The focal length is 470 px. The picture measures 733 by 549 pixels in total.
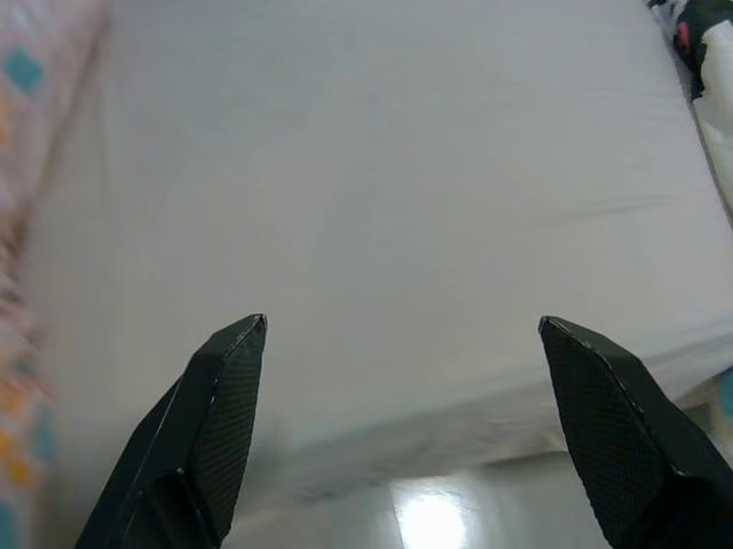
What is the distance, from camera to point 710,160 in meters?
0.480

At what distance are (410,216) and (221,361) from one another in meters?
0.355

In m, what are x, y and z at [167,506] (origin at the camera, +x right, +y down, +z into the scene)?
(-0.029, 0.035, 0.068)

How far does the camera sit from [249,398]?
3.87 inches

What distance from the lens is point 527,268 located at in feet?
1.357

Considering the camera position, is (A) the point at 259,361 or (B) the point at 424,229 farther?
(B) the point at 424,229

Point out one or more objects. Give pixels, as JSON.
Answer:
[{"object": "sheet", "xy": [378, 172]}]

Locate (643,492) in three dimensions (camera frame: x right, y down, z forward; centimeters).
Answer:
(4.2, 3.4, 7.1)

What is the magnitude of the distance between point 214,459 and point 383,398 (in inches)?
11.43

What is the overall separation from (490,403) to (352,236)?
0.590 ft

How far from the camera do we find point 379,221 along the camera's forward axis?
42.2cm

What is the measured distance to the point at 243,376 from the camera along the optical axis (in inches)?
3.74

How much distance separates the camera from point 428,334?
1.248 feet

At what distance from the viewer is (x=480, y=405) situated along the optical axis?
0.364 metres

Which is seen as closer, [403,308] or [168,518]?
[168,518]

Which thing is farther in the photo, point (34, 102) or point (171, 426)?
point (34, 102)

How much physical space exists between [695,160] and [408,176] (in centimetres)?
30.2

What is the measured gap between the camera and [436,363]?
37.1cm
